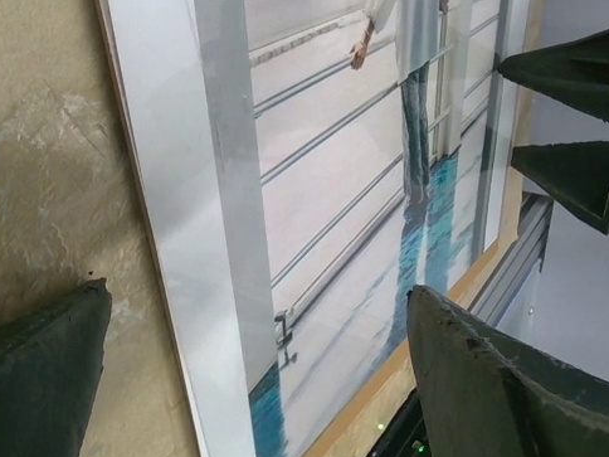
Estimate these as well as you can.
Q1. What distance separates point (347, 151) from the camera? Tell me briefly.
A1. Looks like 225 mm.

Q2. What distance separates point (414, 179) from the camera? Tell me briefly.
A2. Looks like 283 mm.

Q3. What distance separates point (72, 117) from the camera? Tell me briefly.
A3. Looks like 128 mm.

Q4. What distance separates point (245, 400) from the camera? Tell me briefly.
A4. Looks like 219 mm.

